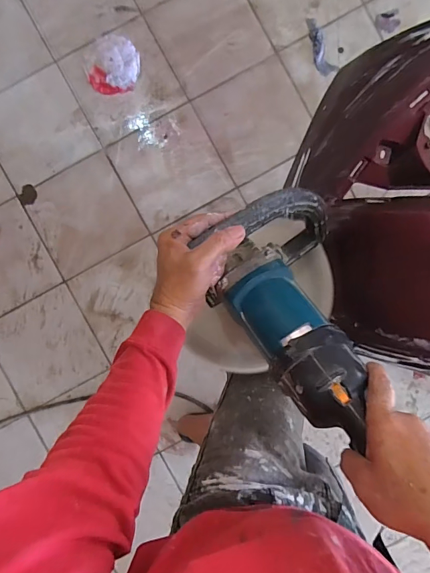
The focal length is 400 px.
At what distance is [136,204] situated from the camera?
121.4 centimetres

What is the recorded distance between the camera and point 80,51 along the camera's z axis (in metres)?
1.190

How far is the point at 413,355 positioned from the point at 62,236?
3.401 ft

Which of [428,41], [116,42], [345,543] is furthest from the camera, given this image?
[116,42]

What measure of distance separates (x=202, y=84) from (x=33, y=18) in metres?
0.542

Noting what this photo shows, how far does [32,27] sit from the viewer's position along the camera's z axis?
1199mm

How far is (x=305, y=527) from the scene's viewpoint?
378 mm

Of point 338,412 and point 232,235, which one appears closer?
point 338,412

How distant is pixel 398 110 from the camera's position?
52.6 centimetres

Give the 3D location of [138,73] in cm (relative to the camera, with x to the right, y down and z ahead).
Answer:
(-22.9, -63.5, 119.2)

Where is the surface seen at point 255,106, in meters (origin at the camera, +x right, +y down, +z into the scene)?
(0.121, -0.535, 1.192)

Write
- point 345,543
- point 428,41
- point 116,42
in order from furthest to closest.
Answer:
point 116,42, point 428,41, point 345,543

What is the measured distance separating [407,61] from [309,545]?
575mm

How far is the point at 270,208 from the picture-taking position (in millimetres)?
439

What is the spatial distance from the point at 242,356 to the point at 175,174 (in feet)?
2.645

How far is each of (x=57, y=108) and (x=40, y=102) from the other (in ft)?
0.188

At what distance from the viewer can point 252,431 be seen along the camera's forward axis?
523 millimetres

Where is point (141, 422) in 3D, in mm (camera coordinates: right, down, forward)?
(-70, 129, 381)

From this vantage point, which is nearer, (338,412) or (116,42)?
(338,412)

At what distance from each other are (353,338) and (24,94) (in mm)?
1210

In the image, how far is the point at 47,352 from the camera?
1214 millimetres

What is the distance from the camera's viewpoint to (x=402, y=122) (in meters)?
0.529

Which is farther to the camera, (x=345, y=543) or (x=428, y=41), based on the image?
(x=428, y=41)
